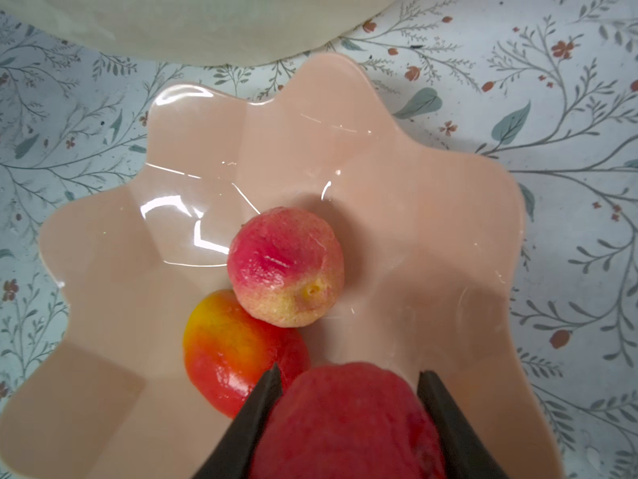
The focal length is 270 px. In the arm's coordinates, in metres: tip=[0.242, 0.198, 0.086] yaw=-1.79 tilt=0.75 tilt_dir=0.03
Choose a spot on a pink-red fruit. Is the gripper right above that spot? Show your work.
Pink-red fruit: at (286, 266)
Spot straight below the gripper: (352, 388)
Offset right in the picture ≈ -0.034 m
Offset up in the picture ≈ 0.044 m
Picture right, in the arm's axes = (cos(yaw), sin(yaw)) = (cos(-1.79), sin(-1.79)) = (-0.217, -0.976)
Picture up, in the arm's axes = (-sin(yaw), cos(yaw)) = (0.976, -0.217)
Move = offset right × picture right + offset up × picture up = -0.034 × (-0.217, -0.976) + 0.044 × (0.976, -0.217) = (0.050, 0.024) m
Target = tip + move = (0.242, 0.198) + (0.050, 0.024) = (0.292, 0.222) m
Length of the move = √(0.050² + 0.024²) = 0.055 m
Lined up (within 0.02 m)? 0.055 ≥ 0.02, so no
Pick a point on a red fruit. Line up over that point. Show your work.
Red fruit: at (344, 415)
Spot straight below the gripper: (352, 388)
Offset right in the picture ≈ 0.006 m (measured parallel to the ground, though from here the point appears left of the landing spot)
Offset up in the picture ≈ 0.002 m
Picture right, in the arm's axes = (cos(yaw), sin(yaw)) = (cos(-1.79), sin(-1.79)) = (-0.217, -0.976)
Picture up, in the arm's axes = (-sin(yaw), cos(yaw)) = (0.976, -0.217)
Move = offset right × picture right + offset up × picture up = 0.006 × (-0.217, -0.976) + 0.002 × (0.976, -0.217) = (0.001, -0.006) m
Target = tip + move = (0.242, 0.198) + (0.001, -0.006) = (0.243, 0.192) m
Length of the move = √(0.001² + (-0.006)²) = 0.006 m
Lined up to begin with (within 0.02 m)? 0.006 < 0.02, so yes
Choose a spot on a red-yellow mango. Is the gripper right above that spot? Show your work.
Red-yellow mango: at (235, 350)
Spot straight below the gripper: (352, 388)
Offset right in the picture ≈ -0.066 m
Offset up in the picture ≈ 0.007 m
Picture right, in the arm's axes = (cos(yaw), sin(yaw)) = (cos(-1.79), sin(-1.79)) = (-0.217, -0.976)
Picture up, in the arm's axes = (-sin(yaw), cos(yaw)) = (0.976, -0.217)
Move = offset right × picture right + offset up × picture up = -0.066 × (-0.217, -0.976) + 0.007 × (0.976, -0.217) = (0.021, 0.063) m
Target = tip + move = (0.242, 0.198) + (0.021, 0.063) = (0.263, 0.261) m
Length of the move = √(0.021² + 0.063²) = 0.066 m
Lined up (within 0.02 m)? 0.066 ≥ 0.02, so no
